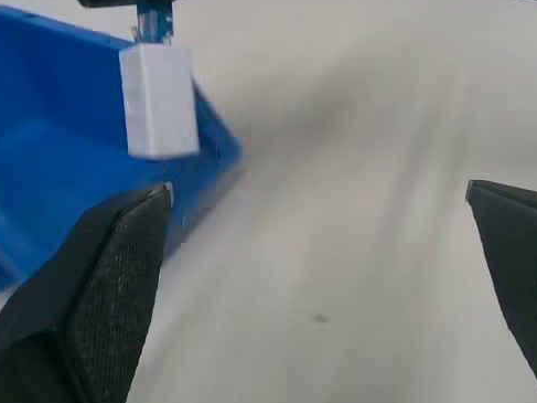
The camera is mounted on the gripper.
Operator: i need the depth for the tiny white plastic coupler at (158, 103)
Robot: 13.9 cm.
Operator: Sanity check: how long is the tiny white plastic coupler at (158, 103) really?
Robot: 3.7 cm.
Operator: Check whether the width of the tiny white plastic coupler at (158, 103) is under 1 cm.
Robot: Nope.
